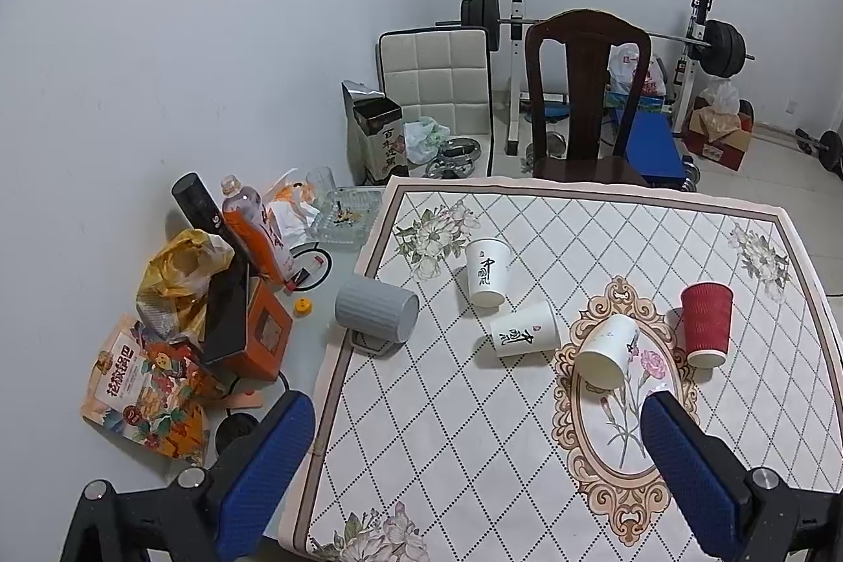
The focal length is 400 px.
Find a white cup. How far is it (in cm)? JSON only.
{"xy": [603, 359], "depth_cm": 47.0}
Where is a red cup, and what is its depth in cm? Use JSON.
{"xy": [707, 301], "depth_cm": 49.8}
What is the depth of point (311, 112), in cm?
89.5
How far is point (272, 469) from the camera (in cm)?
8.7
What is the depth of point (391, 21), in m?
1.33
